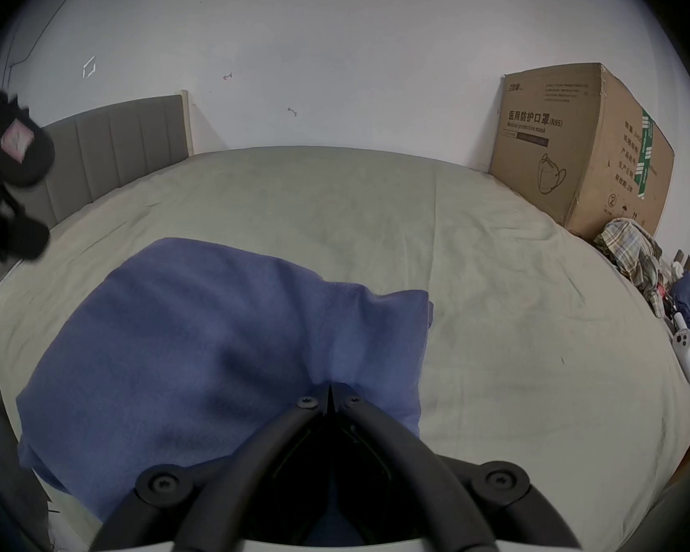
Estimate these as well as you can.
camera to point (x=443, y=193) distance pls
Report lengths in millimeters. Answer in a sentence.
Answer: The camera sees point (x=443, y=193) at a depth of 443mm.
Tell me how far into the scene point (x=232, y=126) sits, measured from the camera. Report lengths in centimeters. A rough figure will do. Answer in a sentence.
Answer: The estimated depth of point (x=232, y=126) from the camera is 94cm.
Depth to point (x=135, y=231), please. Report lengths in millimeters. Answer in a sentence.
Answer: The camera sees point (x=135, y=231) at a depth of 261mm.
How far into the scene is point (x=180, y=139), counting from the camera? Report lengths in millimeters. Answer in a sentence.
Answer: In this image, the depth of point (x=180, y=139) is roughly 876mm.
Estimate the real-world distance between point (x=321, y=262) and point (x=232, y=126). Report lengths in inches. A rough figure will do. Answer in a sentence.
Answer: The real-world distance between point (x=321, y=262) and point (x=232, y=126) is approximately 46in.
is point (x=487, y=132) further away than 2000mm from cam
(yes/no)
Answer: No.
